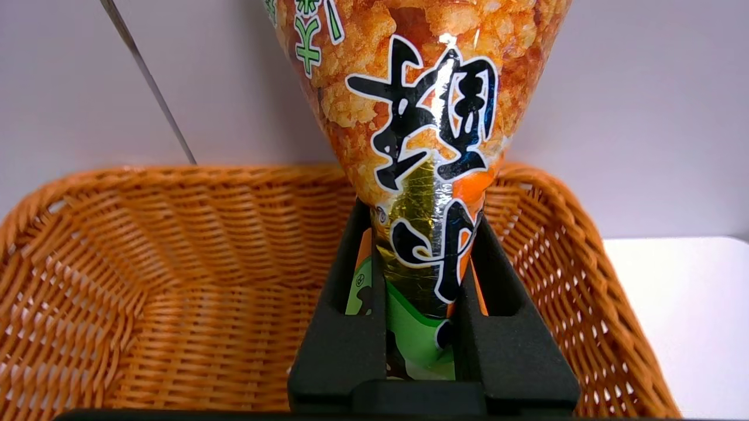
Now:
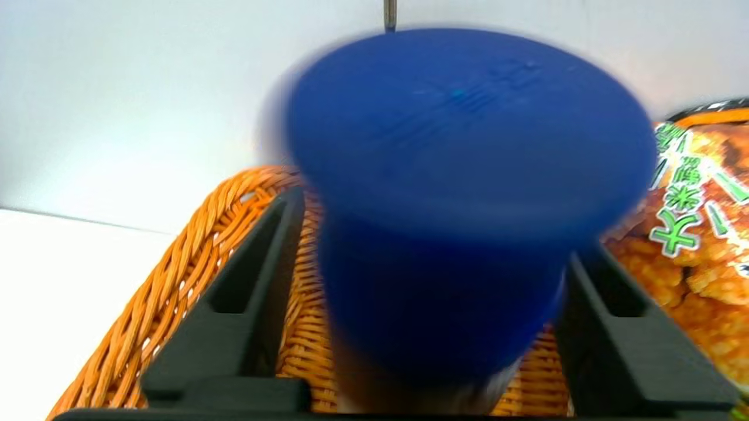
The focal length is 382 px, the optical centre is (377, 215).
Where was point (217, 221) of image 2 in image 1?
[23, 233]
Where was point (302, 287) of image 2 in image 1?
[144, 279]
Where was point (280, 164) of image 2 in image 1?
[89, 169]
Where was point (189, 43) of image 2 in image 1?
out of view
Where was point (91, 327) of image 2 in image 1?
out of view
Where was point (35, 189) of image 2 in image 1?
out of view
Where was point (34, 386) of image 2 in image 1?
out of view
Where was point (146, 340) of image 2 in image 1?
out of view
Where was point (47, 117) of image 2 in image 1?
out of view
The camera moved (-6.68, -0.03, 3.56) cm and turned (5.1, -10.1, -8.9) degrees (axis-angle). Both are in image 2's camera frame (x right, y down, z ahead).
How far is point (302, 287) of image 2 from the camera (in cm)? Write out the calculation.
Match in image 1: (144, 279)
Lens distortion: small
Corrected for the turn = (144, 279) rotated by (-5.1, 10.1, 8.9) degrees = (217, 278)
Disparity in x = 217 - 302 = -85 px
Pixels from centre = 217 - 377 = -160 px
Depth = (focal length × move right - pixels from centre × move ahead) / disparity = (382 × (-6.68) - (-160) × 3.56) / (-85) = (-2551.76 - (-569.6)) / (-85) = -1982.16 / (-85) = 23.3 cm
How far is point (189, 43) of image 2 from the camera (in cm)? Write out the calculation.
Match in image 1: out of view, so can't triangulate
Depth by eye ≈ 16.5 cm
